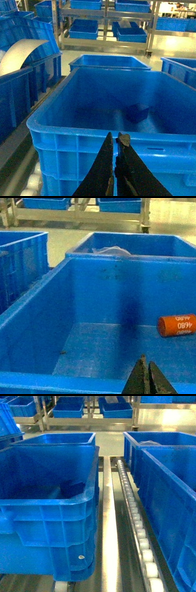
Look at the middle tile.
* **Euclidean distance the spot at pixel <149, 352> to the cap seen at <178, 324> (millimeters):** 96
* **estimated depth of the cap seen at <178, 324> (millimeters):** 532
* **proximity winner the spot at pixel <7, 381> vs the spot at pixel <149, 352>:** spot at pixel <7, 381>
